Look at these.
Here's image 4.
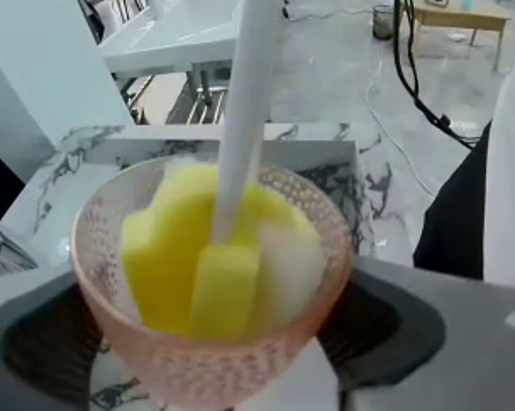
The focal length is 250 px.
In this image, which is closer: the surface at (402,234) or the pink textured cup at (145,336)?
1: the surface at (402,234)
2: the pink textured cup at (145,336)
2
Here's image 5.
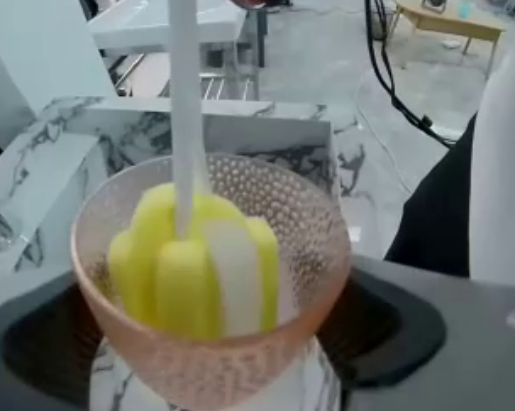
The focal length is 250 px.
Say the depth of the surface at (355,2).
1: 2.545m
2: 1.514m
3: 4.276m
1
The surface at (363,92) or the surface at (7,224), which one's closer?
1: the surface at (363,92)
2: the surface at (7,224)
2
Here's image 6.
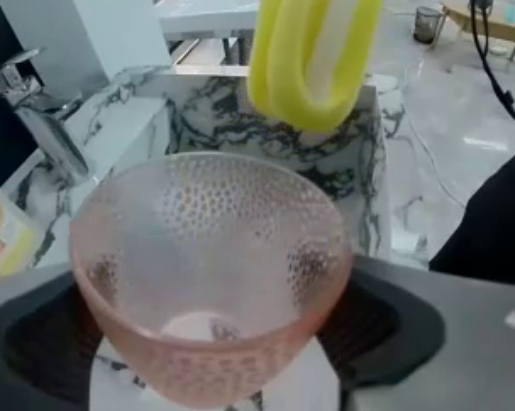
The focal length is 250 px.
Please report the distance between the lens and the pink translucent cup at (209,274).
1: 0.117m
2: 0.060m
1
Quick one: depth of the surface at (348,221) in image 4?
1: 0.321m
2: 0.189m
1
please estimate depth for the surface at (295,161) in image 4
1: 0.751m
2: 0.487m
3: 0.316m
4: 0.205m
3
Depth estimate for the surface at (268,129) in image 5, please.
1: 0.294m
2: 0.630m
1
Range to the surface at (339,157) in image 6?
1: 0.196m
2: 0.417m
2
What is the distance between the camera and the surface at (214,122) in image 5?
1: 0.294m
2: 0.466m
1
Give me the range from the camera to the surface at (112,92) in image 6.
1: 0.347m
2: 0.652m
1
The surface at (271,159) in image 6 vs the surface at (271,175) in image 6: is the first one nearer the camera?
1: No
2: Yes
1
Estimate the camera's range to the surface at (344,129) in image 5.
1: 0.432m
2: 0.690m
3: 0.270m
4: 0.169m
3
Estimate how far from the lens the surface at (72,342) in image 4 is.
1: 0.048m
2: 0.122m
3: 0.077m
3
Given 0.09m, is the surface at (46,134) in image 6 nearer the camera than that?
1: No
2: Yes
1
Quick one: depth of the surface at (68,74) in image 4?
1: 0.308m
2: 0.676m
1
